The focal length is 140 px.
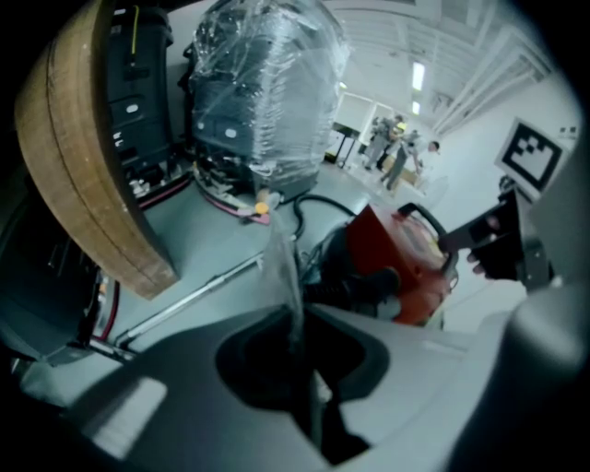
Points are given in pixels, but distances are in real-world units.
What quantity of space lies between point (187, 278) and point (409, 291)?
60.8cm

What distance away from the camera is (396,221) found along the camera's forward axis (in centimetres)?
18.1

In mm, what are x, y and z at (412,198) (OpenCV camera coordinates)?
(1945, -640, 1861)

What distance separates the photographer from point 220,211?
66.9 centimetres

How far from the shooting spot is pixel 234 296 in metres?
0.43

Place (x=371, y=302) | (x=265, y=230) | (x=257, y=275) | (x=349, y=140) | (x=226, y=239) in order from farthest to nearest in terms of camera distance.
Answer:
1. (x=349, y=140)
2. (x=265, y=230)
3. (x=226, y=239)
4. (x=257, y=275)
5. (x=371, y=302)

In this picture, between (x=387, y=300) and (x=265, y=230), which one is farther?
(x=265, y=230)

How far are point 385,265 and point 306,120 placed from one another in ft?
2.13

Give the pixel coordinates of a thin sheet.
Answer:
(279,262)

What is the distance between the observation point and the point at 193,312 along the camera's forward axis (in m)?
0.36

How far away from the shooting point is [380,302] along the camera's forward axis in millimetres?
129

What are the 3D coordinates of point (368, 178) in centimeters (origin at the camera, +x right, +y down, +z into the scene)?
(157.6, -127.3, 267.2)

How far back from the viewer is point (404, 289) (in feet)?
0.41

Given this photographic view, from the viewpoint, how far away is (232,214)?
0.68 meters

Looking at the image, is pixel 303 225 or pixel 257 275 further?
pixel 303 225

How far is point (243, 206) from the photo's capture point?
0.61m

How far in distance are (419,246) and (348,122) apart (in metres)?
6.46

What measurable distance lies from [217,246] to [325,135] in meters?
0.84
